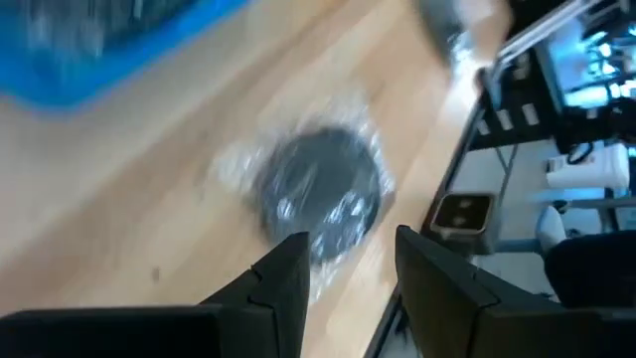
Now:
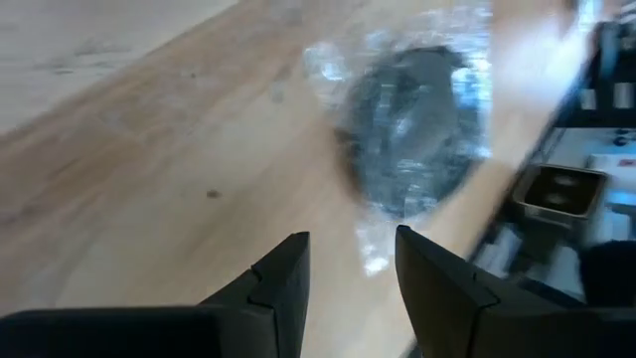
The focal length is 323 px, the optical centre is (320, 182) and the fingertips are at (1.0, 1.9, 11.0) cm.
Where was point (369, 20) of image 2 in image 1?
[266, 121]
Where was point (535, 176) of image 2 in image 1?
[441, 204]
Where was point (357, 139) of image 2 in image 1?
[267, 208]
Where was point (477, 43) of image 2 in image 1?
[361, 115]
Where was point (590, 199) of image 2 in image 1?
[485, 216]
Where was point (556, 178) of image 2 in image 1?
[461, 203]
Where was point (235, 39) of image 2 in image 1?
[158, 160]
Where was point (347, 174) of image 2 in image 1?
[265, 236]
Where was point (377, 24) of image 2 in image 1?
[272, 122]
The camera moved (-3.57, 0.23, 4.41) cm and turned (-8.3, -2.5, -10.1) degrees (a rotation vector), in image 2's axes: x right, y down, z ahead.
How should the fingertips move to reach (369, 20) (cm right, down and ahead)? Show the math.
Match in image 1: (266, 121)
Lens distortion: small
Without the rotation = (266, 121) rotated by (8.3, 2.5, 10.1) degrees = (295, 64)
Disparity in x = 295 - 369 = -74 px
Pixels from centre = 295 - 320 = -25 px
Depth = (focal length * move right - pixels from centre * move ahead) / disparity = (323 * (-3.57) - (-25) * 4.41) / (-74) = (-1153.11 - (-110.25)) / (-74) = -1042.86 / (-74) = 14.1 cm
Right of the camera = (x - centre x) * depth / focal length = (369 - 320) * 14.1 / 323 = 2.1 cm
Down from the camera = (y - centre y) * depth / focal length = (20 - 182) * 14.1 / 323 = -7.1 cm
Offset = (right, down, depth) - fingertips = (2.1, -7.1, 14.1) - (1.0, 1.9, 11.0) = (1.1, -9.0, 3.1) cm
Between the fingers? no
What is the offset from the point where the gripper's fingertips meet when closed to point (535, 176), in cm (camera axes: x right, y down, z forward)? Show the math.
Match in image 1: (441, 204)
Lens distortion: small
Without the rotation = (441, 204) rotated by (8.3, 2.5, 10.1) degrees = (455, 180)
Disparity in x = 455 - 535 = -80 px
Pixels from centre = 455 - 320 = 135 px
Depth = (focal length * move right - pixels from centre * move ahead) / disparity = (323 * (-3.57) - 135 * 4.41) / (-80) = (-1153.11 - 595.35) / (-80) = -1748.46 / (-80) = 21.9 cm
Right of the camera ~ 14.8 cm
Down from the camera ~ -0.4 cm
Offset = (right, down, depth) - fingertips = (14.8, -0.4, 21.9) - (1.0, 1.9, 11.0) = (13.8, -2.3, 10.9) cm
Between the fingers? no
